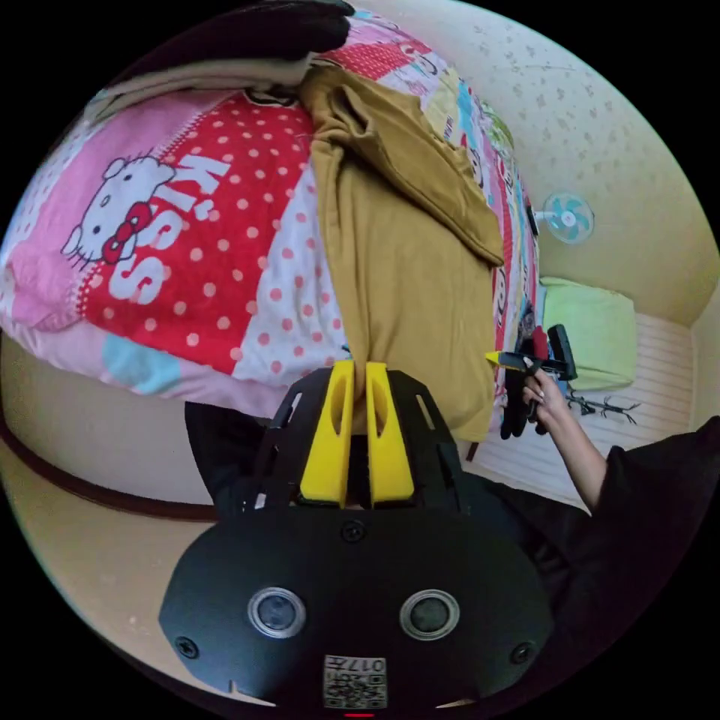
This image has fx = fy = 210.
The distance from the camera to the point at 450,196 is 30.0 cm.
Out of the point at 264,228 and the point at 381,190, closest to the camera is the point at 264,228.
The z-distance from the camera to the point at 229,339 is 14.6 cm.
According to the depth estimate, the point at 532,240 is 108.0 cm from the camera.
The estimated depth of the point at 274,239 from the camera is 15.5 cm.
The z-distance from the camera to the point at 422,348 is 31.0 cm.
